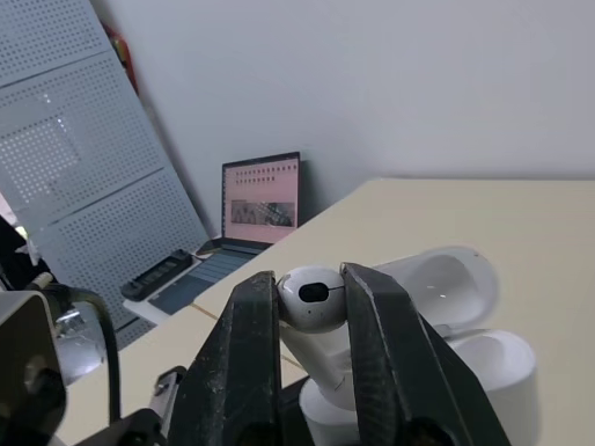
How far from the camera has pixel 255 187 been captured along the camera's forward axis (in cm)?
109.1

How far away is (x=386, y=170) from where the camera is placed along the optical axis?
88.3cm

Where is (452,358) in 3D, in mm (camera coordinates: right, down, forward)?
(23, 21, 69)

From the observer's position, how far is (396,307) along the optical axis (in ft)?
0.255

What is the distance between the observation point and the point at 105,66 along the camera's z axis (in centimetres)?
125.1

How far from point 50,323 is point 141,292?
40.46 inches

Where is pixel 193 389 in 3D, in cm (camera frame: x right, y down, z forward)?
(-1.6, 2.5, 6.5)

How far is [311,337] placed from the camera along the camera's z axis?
0.350 feet

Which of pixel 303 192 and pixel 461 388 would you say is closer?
pixel 461 388

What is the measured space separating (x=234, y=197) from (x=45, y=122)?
56.2cm

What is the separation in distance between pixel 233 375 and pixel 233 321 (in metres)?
0.013

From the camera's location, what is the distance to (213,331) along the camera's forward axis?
7.7cm

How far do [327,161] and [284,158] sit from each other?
0.318 feet

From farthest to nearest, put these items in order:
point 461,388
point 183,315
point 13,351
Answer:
point 183,315 → point 13,351 → point 461,388

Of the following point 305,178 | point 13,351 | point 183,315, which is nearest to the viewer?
point 13,351

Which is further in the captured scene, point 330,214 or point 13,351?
point 330,214

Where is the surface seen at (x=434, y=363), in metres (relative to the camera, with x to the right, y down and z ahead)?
(0.020, 0.021, 0.067)

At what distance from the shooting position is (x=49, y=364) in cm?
11.8

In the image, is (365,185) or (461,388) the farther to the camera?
(365,185)

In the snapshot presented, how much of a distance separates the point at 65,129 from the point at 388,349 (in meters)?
1.350

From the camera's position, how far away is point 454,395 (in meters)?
0.064

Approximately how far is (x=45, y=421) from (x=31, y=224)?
1.270 meters

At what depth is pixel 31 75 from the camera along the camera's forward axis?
1.149 m
